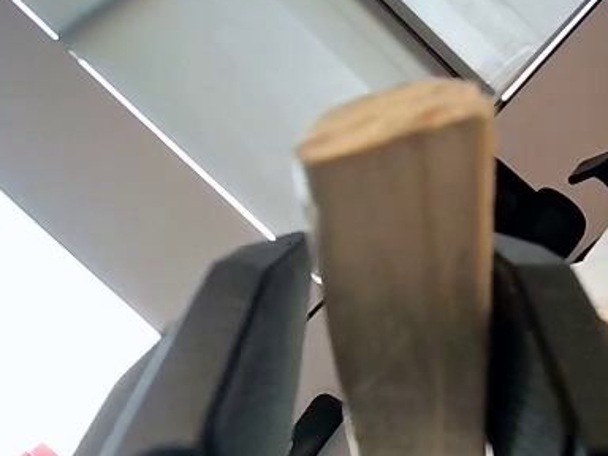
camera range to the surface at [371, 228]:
6.7 centimetres
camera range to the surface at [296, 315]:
9.0 centimetres
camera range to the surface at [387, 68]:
202.8 centimetres
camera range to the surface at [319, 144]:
6.6 centimetres
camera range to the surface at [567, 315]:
6.2 centimetres
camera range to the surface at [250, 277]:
7.6 centimetres
